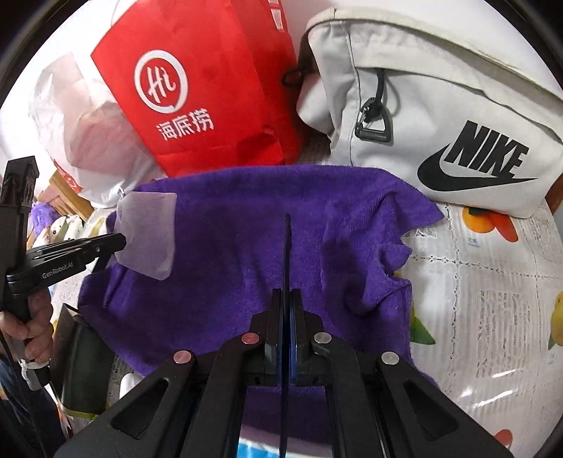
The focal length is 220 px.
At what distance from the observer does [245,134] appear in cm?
20.7

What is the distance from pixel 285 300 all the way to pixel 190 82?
0.716 ft

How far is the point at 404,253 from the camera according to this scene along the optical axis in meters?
0.127

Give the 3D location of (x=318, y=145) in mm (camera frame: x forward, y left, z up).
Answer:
(265, -43, 124)

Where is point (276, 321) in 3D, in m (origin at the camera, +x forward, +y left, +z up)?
(0.089, 0.004, -0.035)

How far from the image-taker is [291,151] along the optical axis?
238 mm

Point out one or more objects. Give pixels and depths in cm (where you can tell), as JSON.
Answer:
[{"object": "pouch", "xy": [150, 234], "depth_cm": 19.1}, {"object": "thin dark flat strip", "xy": [287, 254]}, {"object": "dark green box", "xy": [81, 359]}, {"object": "grey Nike bag", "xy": [440, 106], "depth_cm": 11.0}]

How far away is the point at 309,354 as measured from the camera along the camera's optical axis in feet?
0.237

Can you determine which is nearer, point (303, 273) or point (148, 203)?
point (303, 273)

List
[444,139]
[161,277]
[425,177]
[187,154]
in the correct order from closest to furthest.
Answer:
1. [444,139]
2. [425,177]
3. [161,277]
4. [187,154]

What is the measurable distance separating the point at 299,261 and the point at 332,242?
0.103ft

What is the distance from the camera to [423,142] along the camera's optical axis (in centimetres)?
13.7

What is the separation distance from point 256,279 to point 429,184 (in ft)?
0.579

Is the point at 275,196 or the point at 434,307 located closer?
the point at 434,307

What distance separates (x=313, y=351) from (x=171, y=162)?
0.318 meters

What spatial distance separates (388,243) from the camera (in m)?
0.133

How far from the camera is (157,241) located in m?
0.191

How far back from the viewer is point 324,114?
0.614 ft
